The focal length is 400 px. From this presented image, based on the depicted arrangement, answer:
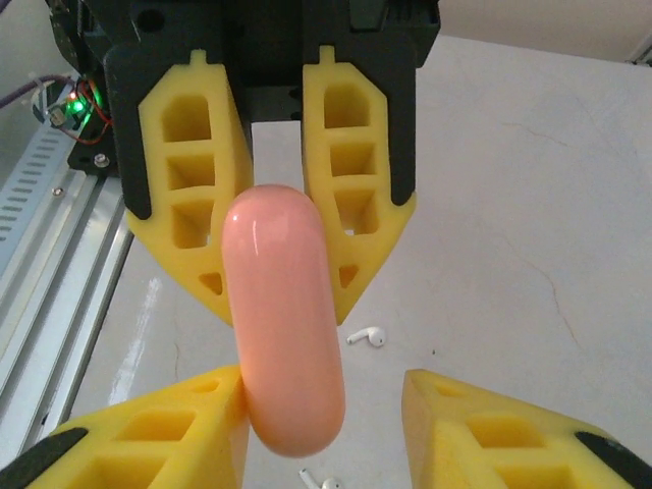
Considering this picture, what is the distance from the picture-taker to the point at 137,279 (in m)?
0.352

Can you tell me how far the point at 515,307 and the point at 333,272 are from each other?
34.3cm

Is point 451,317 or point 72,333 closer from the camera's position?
point 72,333

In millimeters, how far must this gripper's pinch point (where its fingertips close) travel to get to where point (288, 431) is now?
17

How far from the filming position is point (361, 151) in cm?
9.5

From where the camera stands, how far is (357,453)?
30.1 centimetres

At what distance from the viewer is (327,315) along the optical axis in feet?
0.261

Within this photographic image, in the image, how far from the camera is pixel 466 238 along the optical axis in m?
0.414

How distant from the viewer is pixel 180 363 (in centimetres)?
32.0

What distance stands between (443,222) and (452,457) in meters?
0.380

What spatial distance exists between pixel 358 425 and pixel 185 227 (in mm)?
267

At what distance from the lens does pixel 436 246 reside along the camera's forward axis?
0.406 m

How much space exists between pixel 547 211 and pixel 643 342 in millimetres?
157

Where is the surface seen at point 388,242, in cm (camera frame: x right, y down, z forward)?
(1.5, 0.0, 9.5)

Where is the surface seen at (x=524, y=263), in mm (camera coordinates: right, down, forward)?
(205, 19, 407)

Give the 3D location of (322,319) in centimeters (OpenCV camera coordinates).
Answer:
(0.0, 1.5, 7.9)

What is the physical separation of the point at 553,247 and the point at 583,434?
414 mm

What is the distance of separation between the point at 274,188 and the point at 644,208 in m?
0.549

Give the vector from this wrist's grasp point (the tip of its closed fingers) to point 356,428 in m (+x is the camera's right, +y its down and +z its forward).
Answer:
(0.024, 0.109, 0.216)

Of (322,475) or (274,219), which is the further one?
(322,475)

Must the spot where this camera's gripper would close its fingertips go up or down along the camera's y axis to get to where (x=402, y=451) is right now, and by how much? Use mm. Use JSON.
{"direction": "down", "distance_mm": 126}

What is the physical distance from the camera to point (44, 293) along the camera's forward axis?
335mm

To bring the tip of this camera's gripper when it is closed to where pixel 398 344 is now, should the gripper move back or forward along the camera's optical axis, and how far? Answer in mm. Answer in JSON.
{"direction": "forward", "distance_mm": 255}

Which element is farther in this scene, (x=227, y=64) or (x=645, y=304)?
(x=645, y=304)

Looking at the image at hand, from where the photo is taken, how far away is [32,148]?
1.339ft

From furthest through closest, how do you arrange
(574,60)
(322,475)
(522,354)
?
1. (574,60)
2. (522,354)
3. (322,475)

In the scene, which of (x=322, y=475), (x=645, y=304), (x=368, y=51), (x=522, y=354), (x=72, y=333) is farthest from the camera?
(x=645, y=304)
